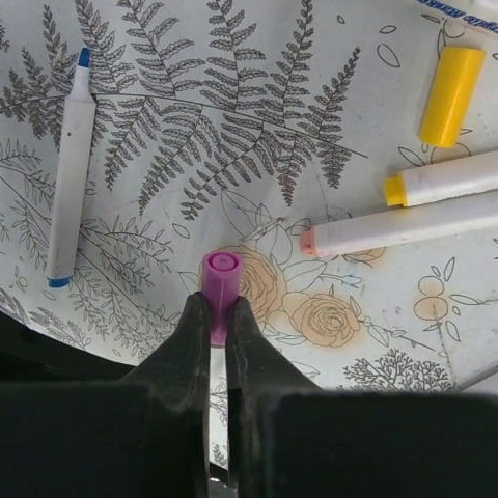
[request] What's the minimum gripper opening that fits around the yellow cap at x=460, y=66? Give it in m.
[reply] The span of the yellow cap at x=460, y=66 from edge to edge is 0.012m.
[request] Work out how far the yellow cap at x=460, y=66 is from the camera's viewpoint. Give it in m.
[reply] The photo places the yellow cap at x=460, y=66 at a depth of 0.139m.
